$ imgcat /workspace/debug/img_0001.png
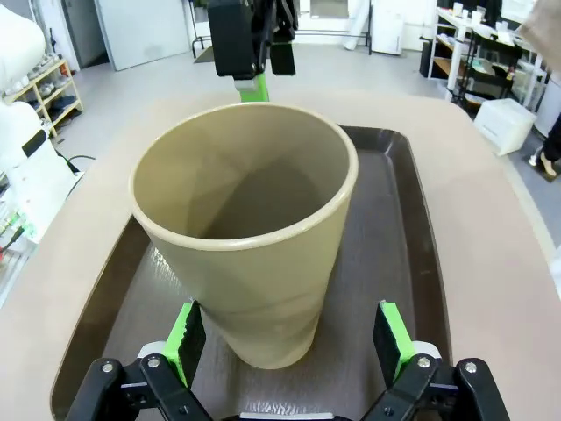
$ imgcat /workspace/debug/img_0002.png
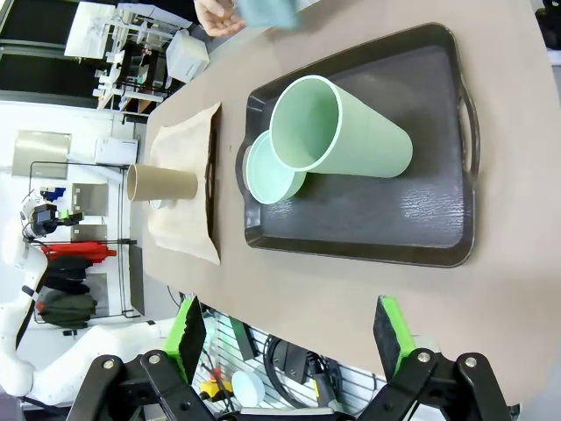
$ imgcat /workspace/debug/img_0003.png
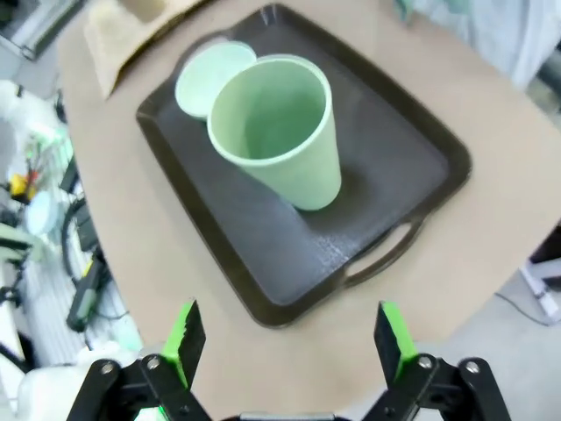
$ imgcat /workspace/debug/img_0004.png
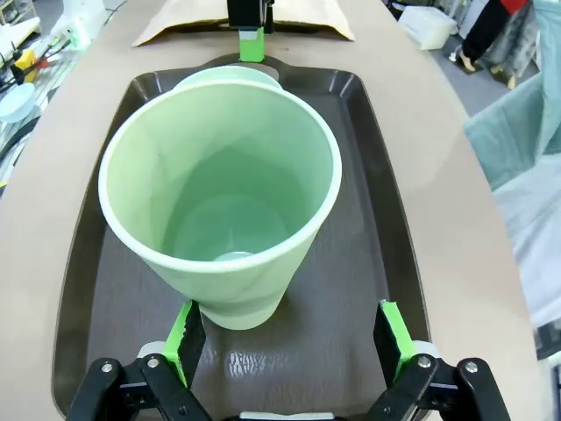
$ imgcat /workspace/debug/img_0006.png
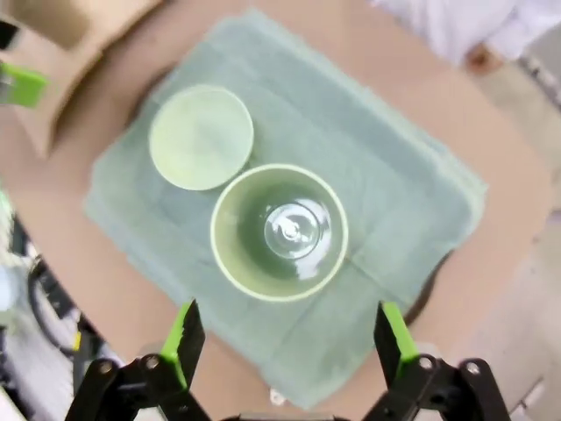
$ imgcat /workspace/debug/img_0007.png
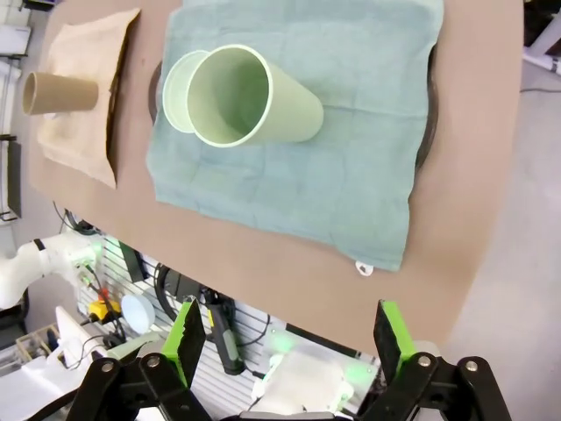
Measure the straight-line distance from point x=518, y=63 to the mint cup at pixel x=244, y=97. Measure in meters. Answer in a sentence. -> The distance from point x=518, y=63 to the mint cup at pixel x=244, y=97 is 0.32m.
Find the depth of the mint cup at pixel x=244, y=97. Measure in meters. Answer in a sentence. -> Measured from the camera, the mint cup at pixel x=244, y=97 is 0.33m away.
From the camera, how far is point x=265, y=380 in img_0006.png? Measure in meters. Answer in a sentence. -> Looking through the camera, point x=265, y=380 in img_0006.png is about 0.36m away.
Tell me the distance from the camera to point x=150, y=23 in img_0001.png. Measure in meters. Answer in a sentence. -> Point x=150, y=23 in img_0001.png lies at roughly 3.13m from the camera.
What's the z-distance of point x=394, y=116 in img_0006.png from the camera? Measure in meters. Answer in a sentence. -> The camera is separated from point x=394, y=116 in img_0006.png by 0.35m.
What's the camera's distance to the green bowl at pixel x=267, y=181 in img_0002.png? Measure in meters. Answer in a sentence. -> Along the camera's viewing axis, the green bowl at pixel x=267, y=181 in img_0002.png is 0.50m out.
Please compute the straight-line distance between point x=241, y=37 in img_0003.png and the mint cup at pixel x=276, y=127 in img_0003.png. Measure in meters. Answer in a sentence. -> The mint cup at pixel x=276, y=127 in img_0003.png lies at a distance from point x=241, y=37 in img_0003.png of about 0.25m.
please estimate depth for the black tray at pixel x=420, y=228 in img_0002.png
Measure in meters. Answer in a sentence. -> The scene depth at the black tray at pixel x=420, y=228 in img_0002.png is 0.35m.
